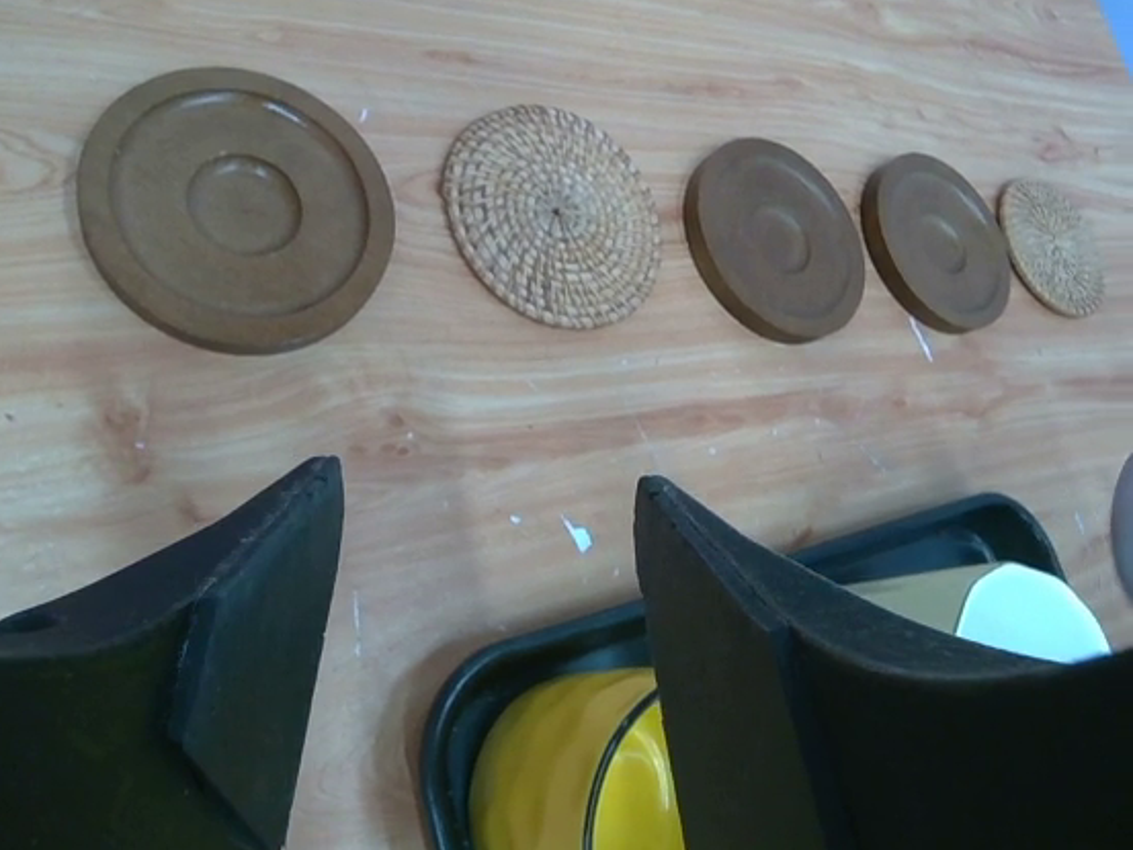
**Question:** i wonder if the dark coaster @ x=238, y=214 is wider than 2 inches
Write 1 for yes and 0 for no.
**Answer:** 1

**Question:** Please report the distance between the lens and the yellow cup @ x=570, y=789.
**Answer:** 8.1 inches.

**Question:** depth of the dark coaster @ x=238, y=214
**Answer:** 11.3 inches.

**Question:** Tell me how far it is between the yellow cup @ x=570, y=789 and the dark coaster @ x=238, y=214.
**Answer:** 8.5 inches.

